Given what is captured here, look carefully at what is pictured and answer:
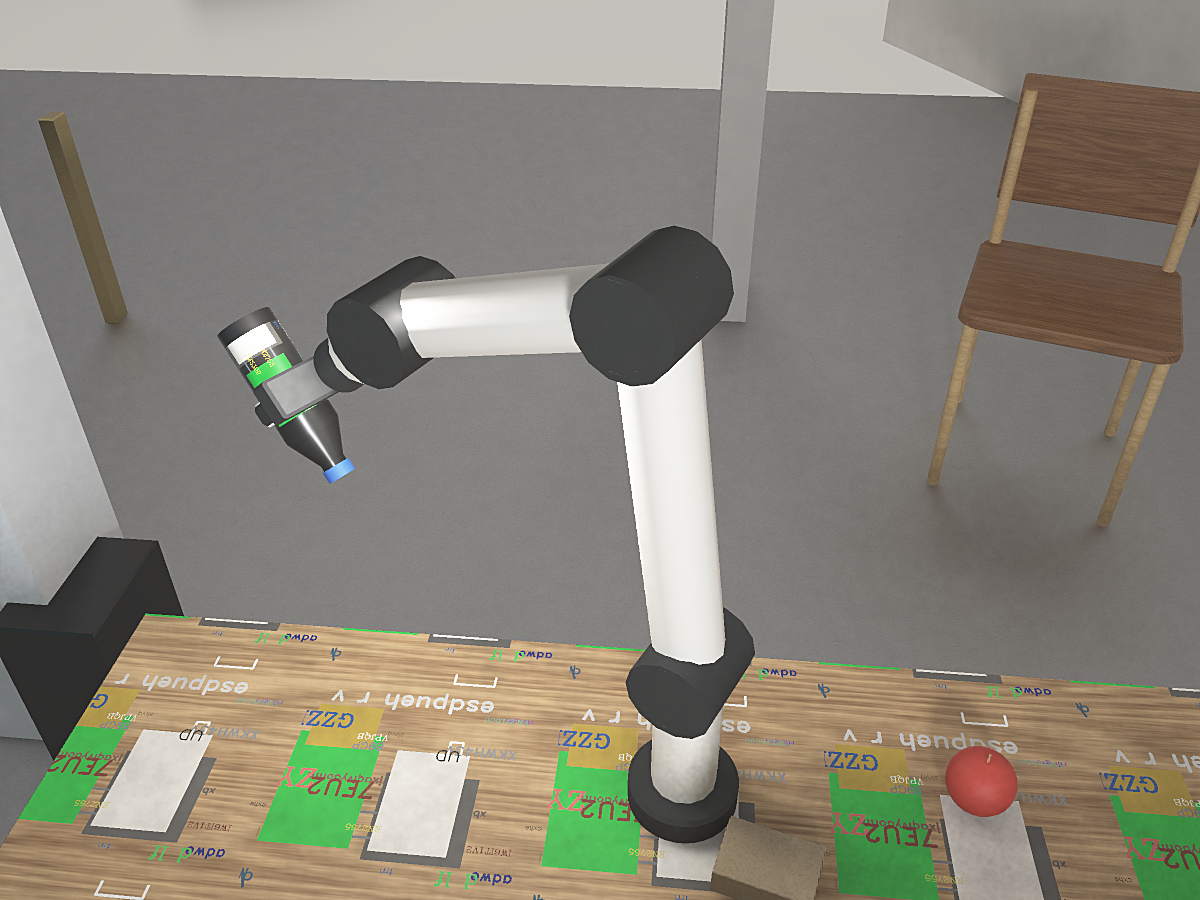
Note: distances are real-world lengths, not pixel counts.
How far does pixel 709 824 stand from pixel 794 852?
0.083 metres

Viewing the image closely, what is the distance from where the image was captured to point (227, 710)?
1141 millimetres

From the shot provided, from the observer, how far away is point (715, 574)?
0.857 metres

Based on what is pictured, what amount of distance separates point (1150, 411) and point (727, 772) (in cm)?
156.9

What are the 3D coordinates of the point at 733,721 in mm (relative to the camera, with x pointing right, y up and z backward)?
(145, -296, -1127)

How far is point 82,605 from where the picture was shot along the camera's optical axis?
1657 mm

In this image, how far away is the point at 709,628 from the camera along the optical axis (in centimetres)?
87.5

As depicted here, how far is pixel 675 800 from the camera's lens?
39.51 inches

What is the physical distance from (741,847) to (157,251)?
10.430 feet

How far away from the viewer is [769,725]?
1.122 m

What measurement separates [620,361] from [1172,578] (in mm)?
1944

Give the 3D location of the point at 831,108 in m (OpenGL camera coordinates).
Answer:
(1.034, 1.525, -4.621)

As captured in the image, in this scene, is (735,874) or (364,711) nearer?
(735,874)

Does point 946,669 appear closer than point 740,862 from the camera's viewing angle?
No

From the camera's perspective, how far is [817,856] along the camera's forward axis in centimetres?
96.3

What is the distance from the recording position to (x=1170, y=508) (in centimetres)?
239.7
